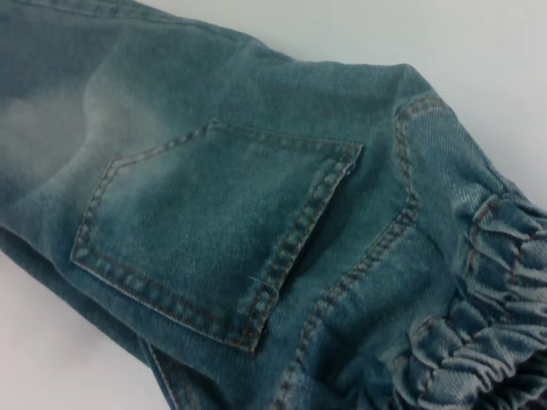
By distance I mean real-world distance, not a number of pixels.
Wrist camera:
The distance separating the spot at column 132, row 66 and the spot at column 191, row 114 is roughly 58 millimetres.
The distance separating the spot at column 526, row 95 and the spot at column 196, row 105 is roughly 182 millimetres.
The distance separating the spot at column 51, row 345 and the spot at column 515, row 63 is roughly 291 millimetres.
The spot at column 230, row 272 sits 241 millimetres from the camera.
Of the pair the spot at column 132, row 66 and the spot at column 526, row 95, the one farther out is the spot at column 132, row 66.
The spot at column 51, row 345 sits 277 millimetres from the camera.
